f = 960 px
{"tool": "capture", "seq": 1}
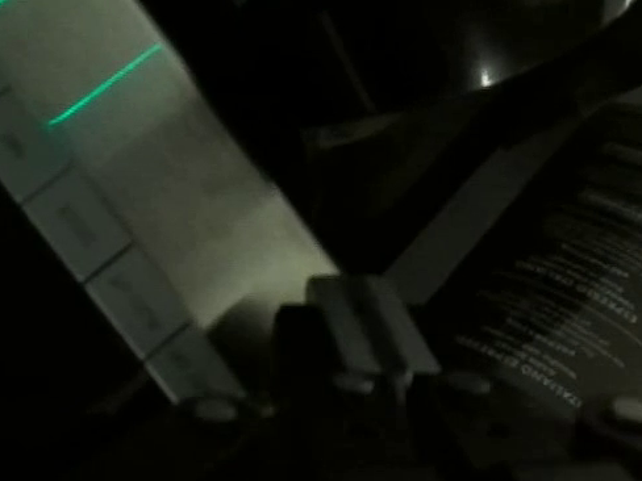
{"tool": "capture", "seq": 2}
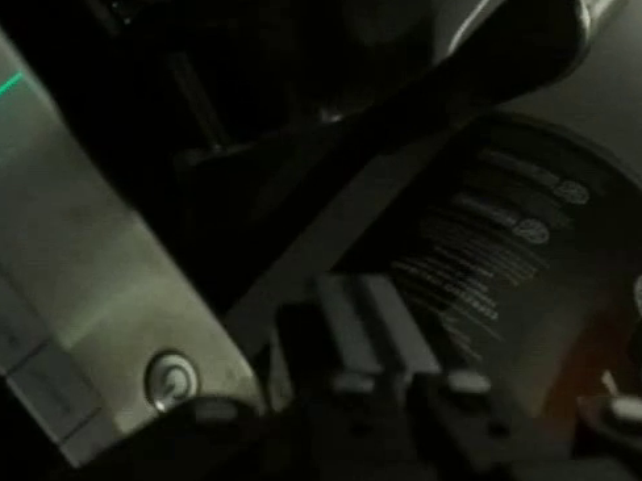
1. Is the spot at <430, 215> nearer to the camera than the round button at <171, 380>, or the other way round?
The round button at <171, 380>
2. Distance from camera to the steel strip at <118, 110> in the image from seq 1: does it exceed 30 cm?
No
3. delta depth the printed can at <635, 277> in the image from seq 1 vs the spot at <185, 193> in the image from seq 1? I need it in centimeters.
Approx. 16 cm
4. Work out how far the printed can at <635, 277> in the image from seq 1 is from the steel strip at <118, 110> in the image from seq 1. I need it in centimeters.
Approx. 22 cm
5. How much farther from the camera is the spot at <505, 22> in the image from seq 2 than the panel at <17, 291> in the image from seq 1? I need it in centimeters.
19 cm
